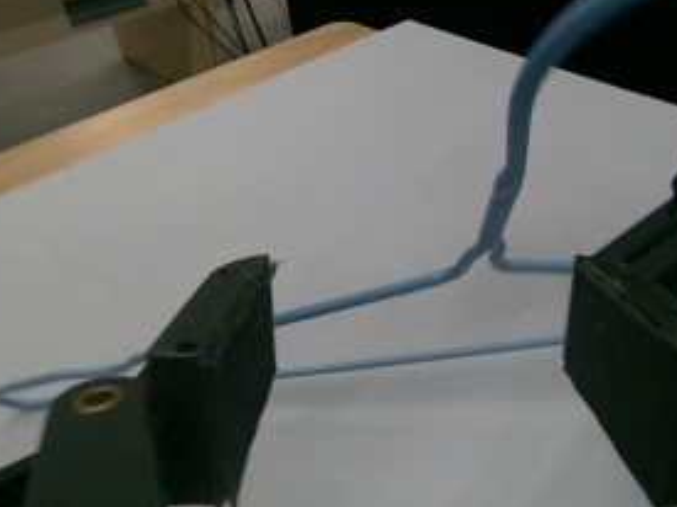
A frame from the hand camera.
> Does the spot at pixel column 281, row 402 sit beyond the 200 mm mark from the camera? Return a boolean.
True
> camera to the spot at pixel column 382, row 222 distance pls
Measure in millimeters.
340 mm
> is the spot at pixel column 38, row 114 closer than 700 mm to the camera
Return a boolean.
False
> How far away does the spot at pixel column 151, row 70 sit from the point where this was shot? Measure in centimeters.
188.4 cm
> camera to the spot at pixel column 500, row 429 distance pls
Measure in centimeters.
23.3 cm
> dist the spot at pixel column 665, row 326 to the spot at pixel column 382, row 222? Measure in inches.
10.7 in
